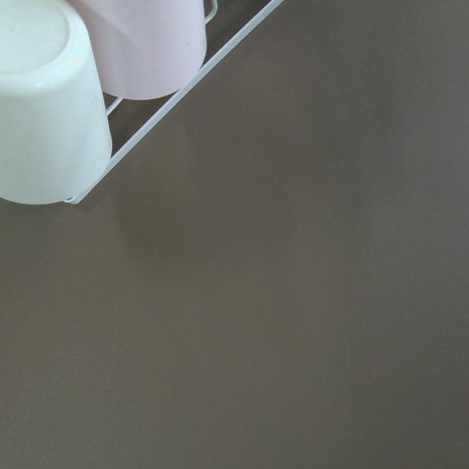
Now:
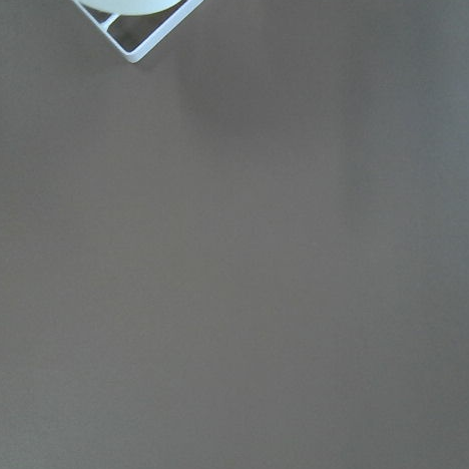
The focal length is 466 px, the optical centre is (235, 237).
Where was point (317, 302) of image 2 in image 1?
[251, 415]
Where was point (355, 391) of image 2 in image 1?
out of view
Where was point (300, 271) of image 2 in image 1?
[234, 387]
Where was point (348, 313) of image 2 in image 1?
[281, 424]
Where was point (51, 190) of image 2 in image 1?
[3, 324]
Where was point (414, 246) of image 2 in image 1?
[339, 358]
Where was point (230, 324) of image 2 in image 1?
[172, 440]
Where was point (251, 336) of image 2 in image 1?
[191, 451]
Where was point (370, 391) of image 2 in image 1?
out of view
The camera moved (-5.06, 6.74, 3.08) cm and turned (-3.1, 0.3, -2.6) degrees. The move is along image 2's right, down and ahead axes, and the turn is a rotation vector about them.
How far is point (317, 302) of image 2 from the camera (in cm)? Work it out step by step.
Match in image 1: (251, 415)
Lens distortion: small
Without the rotation = (251, 415) rotated by (3.1, -0.3, 2.6) degrees = (241, 387)
Disparity in y = 387 - 302 = 85 px
Pixels from centre = 387 - 237 = 150 px
Depth = (focal length * move down - pixels from centre * move ahead) / disparity = (466 * 6.74 - 150 * 3.08) / 85 = (3140.84 - 462) / 85 = 2678.84 / 85 = 31.5 cm
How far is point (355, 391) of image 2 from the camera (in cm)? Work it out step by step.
Match in image 1: out of view, so can't triangulate
Depth ~ 31.5 cm
